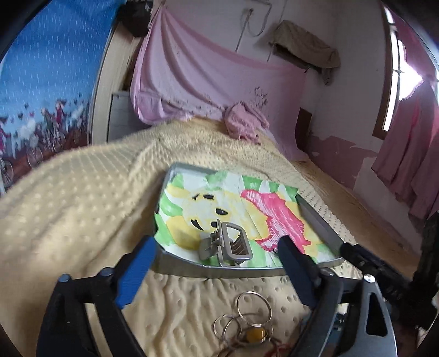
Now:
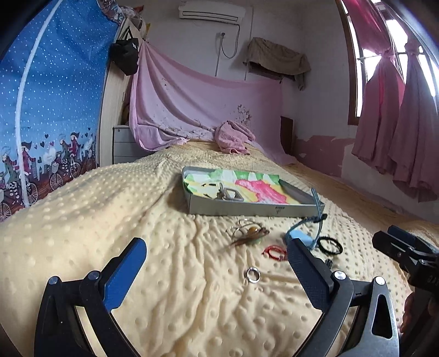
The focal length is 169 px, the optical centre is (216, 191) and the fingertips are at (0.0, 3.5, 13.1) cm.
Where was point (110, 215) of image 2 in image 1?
[28, 284]
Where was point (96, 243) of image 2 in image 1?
out of view
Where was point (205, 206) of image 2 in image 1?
[185, 268]
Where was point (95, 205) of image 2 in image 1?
[15, 257]
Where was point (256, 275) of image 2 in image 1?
out of view
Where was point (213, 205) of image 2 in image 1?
[197, 270]
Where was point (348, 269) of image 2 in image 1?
out of view
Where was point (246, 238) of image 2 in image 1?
[242, 341]
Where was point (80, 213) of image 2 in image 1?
out of view
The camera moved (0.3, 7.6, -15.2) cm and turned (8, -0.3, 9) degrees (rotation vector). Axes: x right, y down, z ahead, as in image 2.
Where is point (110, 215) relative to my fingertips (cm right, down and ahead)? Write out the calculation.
In image 1: (28, 284)
Lens distortion: too large to triangulate
Depth by eye ~ 19.7 cm
Right of the camera ~ -14.5 cm
Down from the camera ~ 3.4 cm
From the fingertips = (right, down, depth) - fingertips = (-14.5, 3.4, 19.7) - (0.0, 3.5, 13.1) = (-14.5, -0.1, 6.6) cm
Would the fingertips close on that exact spot? no
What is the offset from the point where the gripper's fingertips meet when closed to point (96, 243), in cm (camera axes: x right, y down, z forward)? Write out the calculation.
In image 1: out of view, so can't triangulate
Depth by eye ~ 14.2 cm
Right of the camera ~ -12.9 cm
Down from the camera ~ 5.6 cm
From the fingertips = (right, down, depth) - fingertips = (-12.9, 5.6, 14.2) - (0.0, 3.5, 13.1) = (-12.9, 2.1, 1.1) cm
Would the fingertips close on that exact spot? no
